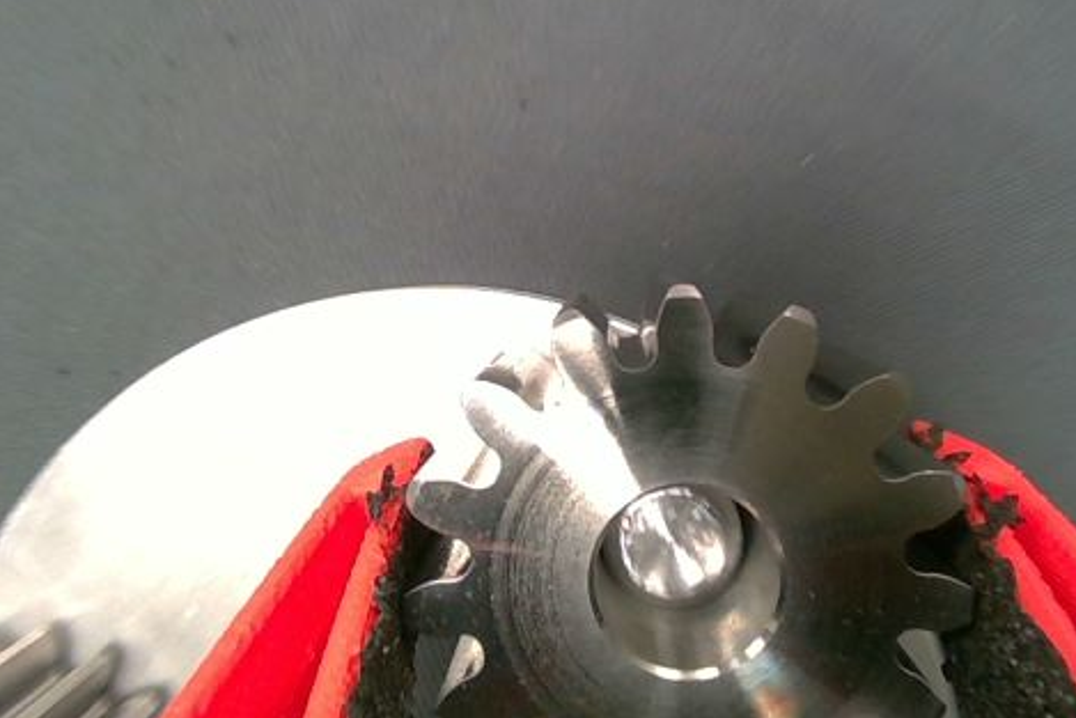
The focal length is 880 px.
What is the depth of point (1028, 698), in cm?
6.8
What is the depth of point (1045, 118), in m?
0.122
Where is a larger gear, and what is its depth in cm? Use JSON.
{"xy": [726, 691], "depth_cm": 7.2}
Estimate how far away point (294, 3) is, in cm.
12.5
